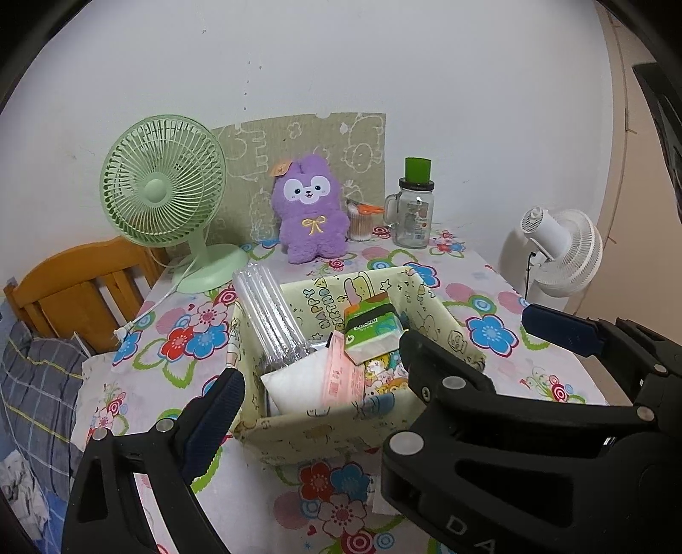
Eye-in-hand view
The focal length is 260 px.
Input: If the image is rotated 180 degrees, which side of the white fan at (567, 262) does the purple plush end up on: right or left? Return JSON.
Output: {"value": "right"}
Input: Suppose the white fan at (567, 262) slid a tiny bit right within the picture. Would its on-screen distance from the purple plush grow? Return JSON.
Output: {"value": "yes"}
